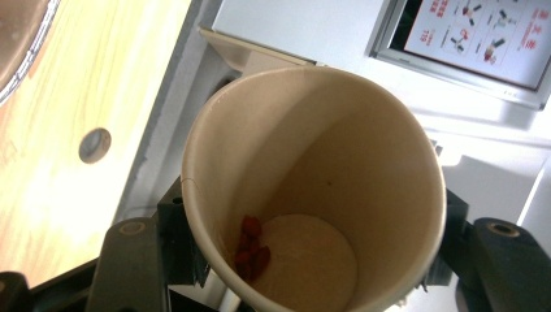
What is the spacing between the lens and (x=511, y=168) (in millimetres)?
1558

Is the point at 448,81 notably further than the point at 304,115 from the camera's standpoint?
Yes

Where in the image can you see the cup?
(312, 189)

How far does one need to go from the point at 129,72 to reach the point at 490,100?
1.588m

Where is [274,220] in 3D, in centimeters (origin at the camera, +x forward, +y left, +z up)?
(15.7, 0.0, -3.6)

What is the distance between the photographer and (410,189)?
85 millimetres

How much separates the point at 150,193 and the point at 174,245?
1.737m

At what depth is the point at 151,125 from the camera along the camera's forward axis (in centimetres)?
144.1

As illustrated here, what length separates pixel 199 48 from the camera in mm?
1595

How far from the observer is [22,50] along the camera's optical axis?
132 mm

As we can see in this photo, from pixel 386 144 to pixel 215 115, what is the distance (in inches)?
2.22

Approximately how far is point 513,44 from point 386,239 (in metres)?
1.719

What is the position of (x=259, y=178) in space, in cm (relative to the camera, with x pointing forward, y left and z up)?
(13.1, 0.7, -1.1)

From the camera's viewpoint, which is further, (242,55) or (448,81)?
(242,55)

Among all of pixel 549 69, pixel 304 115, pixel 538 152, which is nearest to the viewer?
pixel 304 115

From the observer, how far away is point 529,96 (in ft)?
4.338

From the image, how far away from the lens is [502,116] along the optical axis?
135.7 centimetres

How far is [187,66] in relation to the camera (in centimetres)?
154.8
